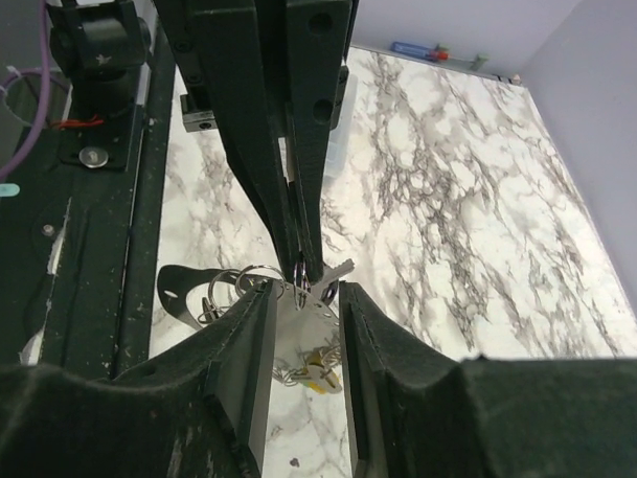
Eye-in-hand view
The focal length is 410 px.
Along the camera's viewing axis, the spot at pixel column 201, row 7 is 4.7 inches out.
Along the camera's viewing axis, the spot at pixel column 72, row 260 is 16.5 inches out.
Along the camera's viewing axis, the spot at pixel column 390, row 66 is 29.3 inches out.
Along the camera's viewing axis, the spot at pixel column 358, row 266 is 20.5 inches out.
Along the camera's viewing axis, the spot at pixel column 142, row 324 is 16.3 inches out.
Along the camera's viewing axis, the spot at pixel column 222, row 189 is 20.2 inches out.
